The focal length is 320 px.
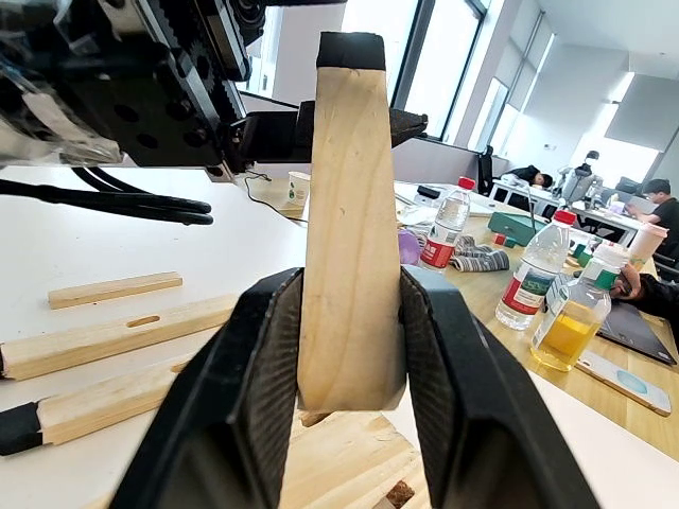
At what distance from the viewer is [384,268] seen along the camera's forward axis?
0.301 feet

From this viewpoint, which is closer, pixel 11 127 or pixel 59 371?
pixel 11 127

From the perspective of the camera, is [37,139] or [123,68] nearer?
[123,68]

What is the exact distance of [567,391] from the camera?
1.541ft

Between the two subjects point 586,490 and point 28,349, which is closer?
point 586,490

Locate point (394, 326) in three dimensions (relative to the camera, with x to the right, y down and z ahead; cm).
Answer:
(1.2, 1.7, 8.6)

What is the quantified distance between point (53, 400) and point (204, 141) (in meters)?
0.269

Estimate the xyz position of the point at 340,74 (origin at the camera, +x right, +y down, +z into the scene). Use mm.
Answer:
(-3, -65, 112)

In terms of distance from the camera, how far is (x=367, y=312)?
0.086 meters

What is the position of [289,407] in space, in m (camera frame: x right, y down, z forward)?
(-0.013, 0.032, 0.071)

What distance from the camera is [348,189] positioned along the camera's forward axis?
0.101 metres

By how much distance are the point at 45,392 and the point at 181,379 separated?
0.327m

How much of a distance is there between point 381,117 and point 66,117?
109 millimetres

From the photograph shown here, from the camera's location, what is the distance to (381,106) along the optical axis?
0.357 feet

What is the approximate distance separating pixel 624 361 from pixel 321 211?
742 mm

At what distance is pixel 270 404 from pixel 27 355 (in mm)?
340

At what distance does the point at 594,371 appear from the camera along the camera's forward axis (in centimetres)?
52.1

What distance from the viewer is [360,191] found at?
101 mm

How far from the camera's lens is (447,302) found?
2.67 inches

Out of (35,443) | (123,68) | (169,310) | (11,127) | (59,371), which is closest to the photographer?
(123,68)

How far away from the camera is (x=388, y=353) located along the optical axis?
8.3cm

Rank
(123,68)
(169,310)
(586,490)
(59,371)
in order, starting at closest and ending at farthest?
(586,490)
(123,68)
(59,371)
(169,310)

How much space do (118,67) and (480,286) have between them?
75.8cm
